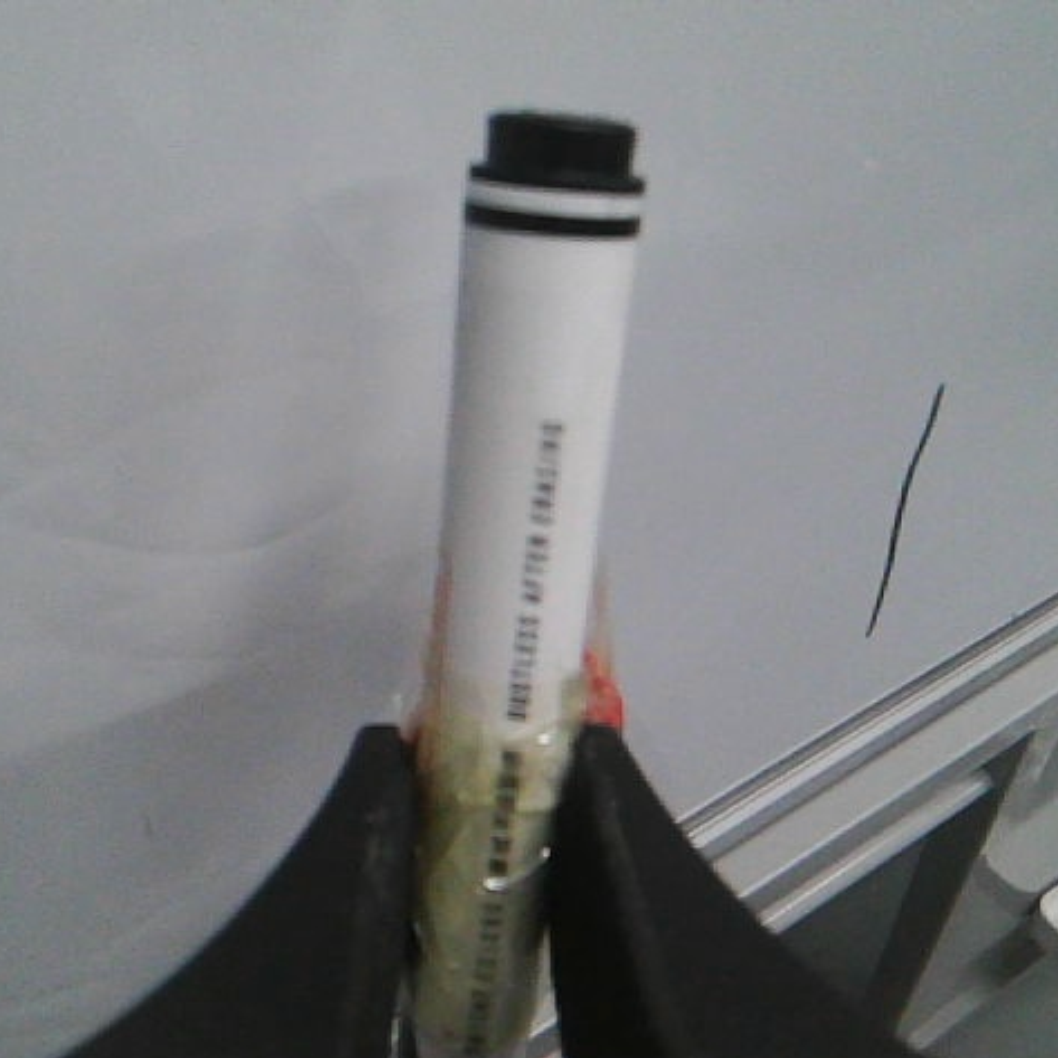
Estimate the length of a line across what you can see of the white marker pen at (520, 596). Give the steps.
Actual span ≈ 1.4 cm
Opposite edges: (439, 587), (588, 604)
Apparent span = √((588 − 439)² + (604 − 587)²) = 150 px
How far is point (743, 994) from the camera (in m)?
0.070
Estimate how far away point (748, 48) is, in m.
0.139
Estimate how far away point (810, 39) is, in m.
0.144
